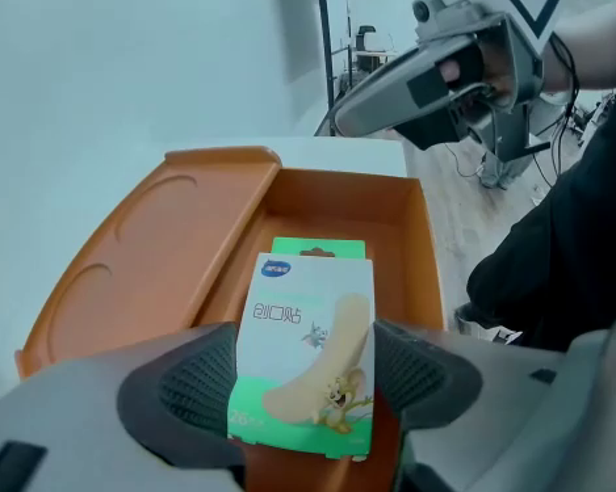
1. What's the distance from my viewpoint to the surface at (166, 93)? (in inches) Round it. Use a full sentence.
In this image, the depth of the surface at (166, 93) is roughly 18in.
2. whats closer to the camera the surface at (374, 148) or the small package at (306, 320)
Use a full sentence.
Between the surface at (374, 148) and the small package at (306, 320), the one more in the foreground is the small package at (306, 320).
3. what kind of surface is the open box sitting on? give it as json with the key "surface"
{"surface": "white tabletop"}
4. Could you figure out which of the surface at (208, 232) and the orange container at (346, 205) is farther away? Use a full sentence.
Measured from the camera, the farther of the surface at (208, 232) and the orange container at (346, 205) is the orange container at (346, 205).
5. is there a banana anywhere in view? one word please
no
6. depth from camera for the surface at (260, 49)
(in inches) Round it. Use a full sentence.
From where the picture was taken, the surface at (260, 49) is about 33in away.
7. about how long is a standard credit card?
a standard credit card is about 8.6 cm long.
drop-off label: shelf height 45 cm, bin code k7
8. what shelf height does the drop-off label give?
45 cm
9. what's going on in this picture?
a gripper is holding or reaching around a white and green package with a cartoon mouse on it, over an open orange-brown box, while another hand-held gripper is visible at the upper right.
